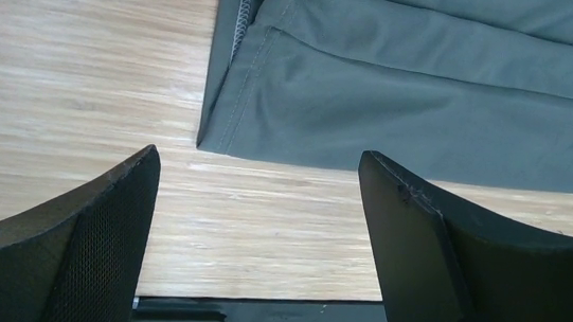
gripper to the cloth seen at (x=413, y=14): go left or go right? I'm going with right.
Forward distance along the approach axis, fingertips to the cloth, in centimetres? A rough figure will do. Approx. 13 cm.
